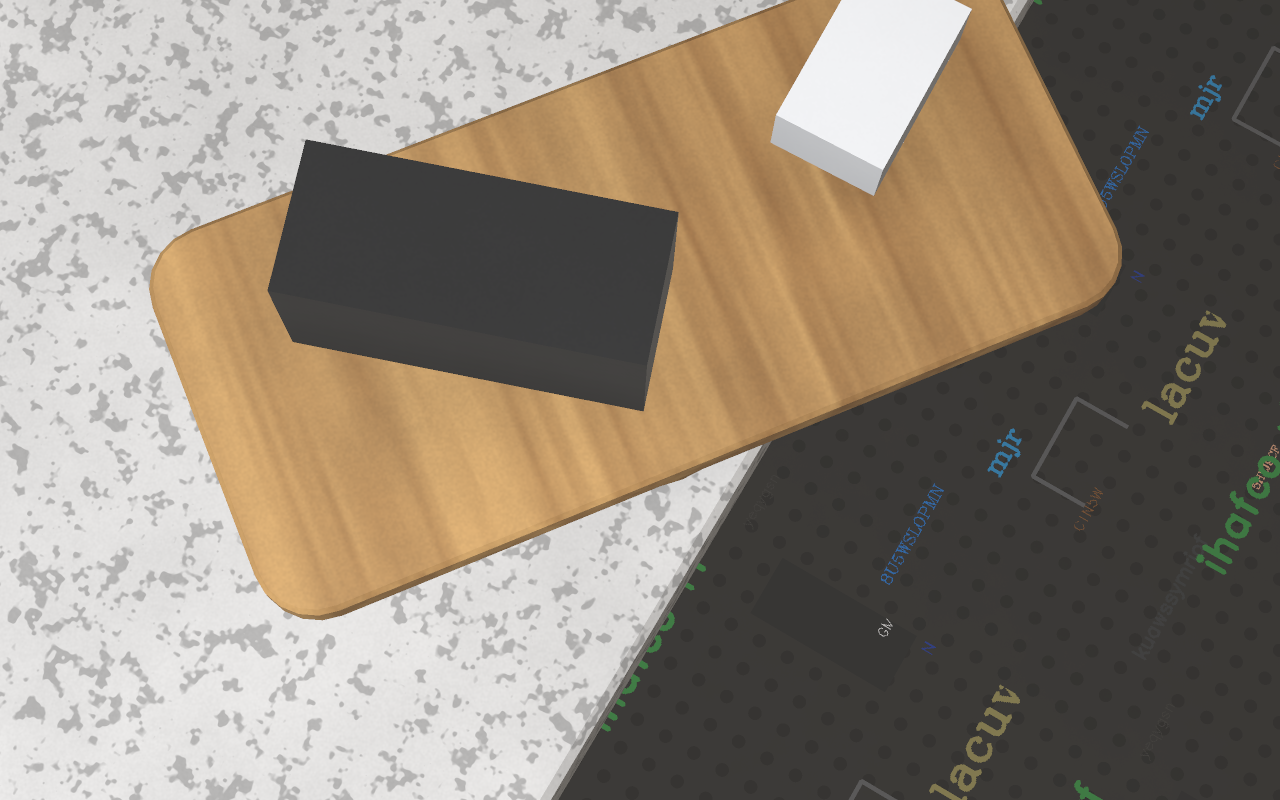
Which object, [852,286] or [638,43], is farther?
[638,43]

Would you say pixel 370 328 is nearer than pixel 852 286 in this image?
Yes

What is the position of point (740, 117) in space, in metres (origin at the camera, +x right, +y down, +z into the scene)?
(0.021, -0.058, 0.453)

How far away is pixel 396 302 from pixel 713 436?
71mm

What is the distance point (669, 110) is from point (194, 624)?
162 mm

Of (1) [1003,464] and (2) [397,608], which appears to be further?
(1) [1003,464]

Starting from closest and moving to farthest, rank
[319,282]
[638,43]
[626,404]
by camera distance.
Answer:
1. [319,282]
2. [626,404]
3. [638,43]

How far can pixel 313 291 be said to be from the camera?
0.406 meters

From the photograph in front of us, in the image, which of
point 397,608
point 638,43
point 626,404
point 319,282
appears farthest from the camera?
point 638,43

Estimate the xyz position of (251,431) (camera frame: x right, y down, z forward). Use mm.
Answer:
(-76, 6, 435)

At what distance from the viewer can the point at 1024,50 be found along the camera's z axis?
45.8cm

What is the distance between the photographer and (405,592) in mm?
507

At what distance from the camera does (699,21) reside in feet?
1.780

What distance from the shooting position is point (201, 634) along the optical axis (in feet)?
1.651

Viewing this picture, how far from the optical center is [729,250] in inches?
17.55

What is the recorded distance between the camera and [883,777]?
1.273 m

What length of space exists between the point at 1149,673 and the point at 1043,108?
2.919ft

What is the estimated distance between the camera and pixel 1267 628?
1298 millimetres

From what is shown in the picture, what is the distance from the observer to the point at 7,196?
0.528 m

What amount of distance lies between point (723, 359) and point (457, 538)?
0.063 m

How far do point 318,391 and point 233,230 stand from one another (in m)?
0.038

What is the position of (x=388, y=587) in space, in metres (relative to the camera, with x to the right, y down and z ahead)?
(-0.049, 0.036, 0.428)

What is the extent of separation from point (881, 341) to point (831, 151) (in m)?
0.039
